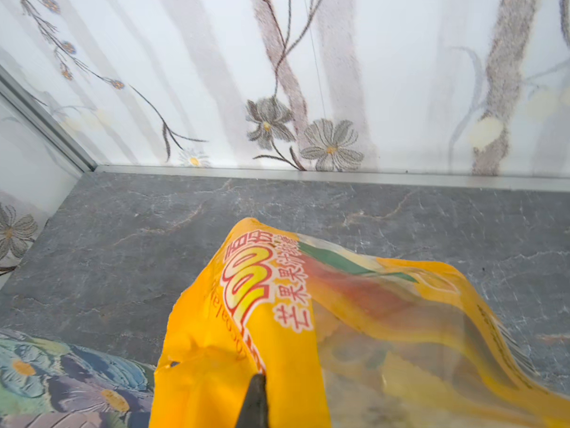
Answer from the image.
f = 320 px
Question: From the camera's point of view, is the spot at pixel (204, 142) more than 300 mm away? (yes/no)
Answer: yes

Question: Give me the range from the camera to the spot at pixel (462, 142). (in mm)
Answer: 446 mm

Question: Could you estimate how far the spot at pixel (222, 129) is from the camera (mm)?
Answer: 552 mm

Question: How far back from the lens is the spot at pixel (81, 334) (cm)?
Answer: 47.7 cm

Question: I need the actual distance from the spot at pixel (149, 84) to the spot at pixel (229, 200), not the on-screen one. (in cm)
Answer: 22.4 cm

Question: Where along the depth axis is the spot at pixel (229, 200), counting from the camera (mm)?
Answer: 547 mm

